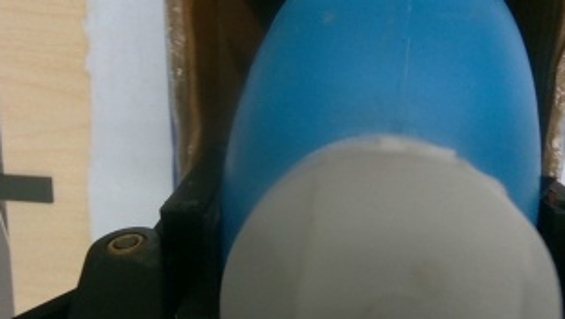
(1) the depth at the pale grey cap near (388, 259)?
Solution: Approximately 5.4 cm.
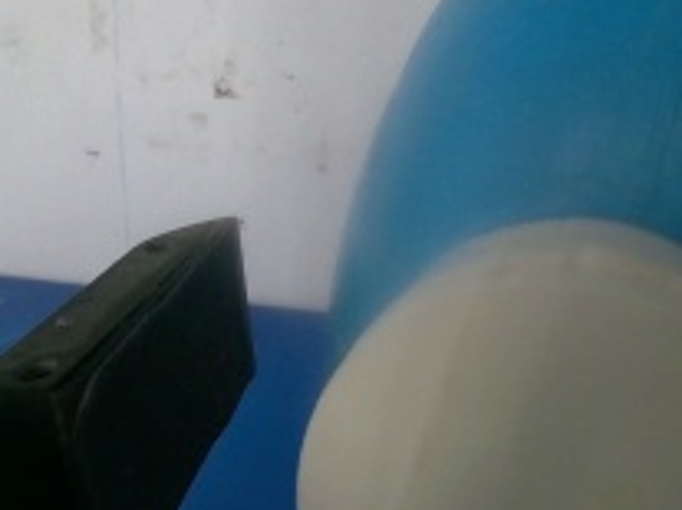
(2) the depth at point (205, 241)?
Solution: Approximately 9.6 cm.
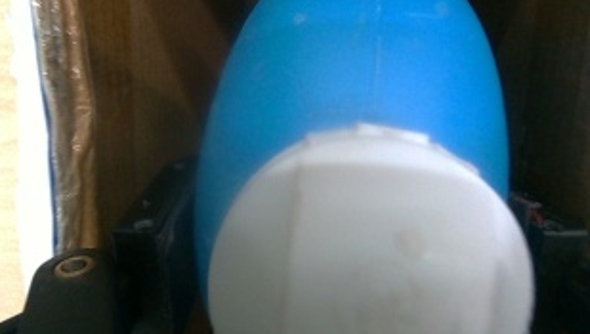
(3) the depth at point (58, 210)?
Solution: Approximately 6.5 cm.
